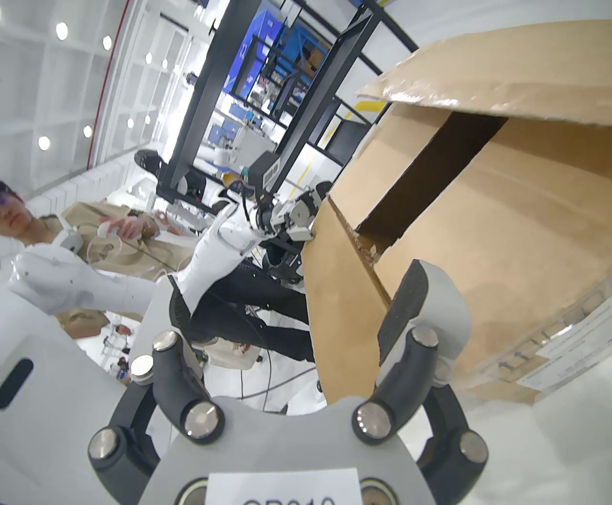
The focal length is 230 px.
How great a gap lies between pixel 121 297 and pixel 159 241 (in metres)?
0.426

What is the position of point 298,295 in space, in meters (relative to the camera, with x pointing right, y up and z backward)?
(-0.028, -0.255, -1.170)

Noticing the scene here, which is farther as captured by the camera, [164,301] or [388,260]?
[388,260]

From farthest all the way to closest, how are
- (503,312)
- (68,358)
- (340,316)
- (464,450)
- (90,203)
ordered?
1. (90,203)
2. (68,358)
3. (340,316)
4. (503,312)
5. (464,450)

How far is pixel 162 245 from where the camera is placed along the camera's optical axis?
896 mm

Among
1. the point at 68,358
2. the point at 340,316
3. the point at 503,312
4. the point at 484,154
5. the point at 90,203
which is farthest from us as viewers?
the point at 90,203

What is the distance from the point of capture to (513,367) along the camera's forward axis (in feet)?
0.406

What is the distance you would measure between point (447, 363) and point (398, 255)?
0.121 m

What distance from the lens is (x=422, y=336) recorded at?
72mm

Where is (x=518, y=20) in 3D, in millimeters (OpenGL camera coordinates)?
(1116, 1171, -1032)

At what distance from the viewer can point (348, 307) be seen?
0.229 metres

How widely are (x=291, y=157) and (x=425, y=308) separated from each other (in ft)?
2.449

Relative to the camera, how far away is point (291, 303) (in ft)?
3.733

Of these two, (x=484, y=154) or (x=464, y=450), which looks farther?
(x=484, y=154)

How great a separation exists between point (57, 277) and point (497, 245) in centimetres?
63.1

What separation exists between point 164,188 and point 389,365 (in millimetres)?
859

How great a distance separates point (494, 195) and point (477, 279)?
5.5cm

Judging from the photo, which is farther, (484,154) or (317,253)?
(317,253)

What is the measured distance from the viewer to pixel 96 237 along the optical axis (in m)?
0.779

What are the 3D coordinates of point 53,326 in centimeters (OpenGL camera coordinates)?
(-39.5, -12.8, -33.7)

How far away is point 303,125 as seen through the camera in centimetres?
77.4

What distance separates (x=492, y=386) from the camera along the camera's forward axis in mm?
141

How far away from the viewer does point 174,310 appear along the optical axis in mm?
90
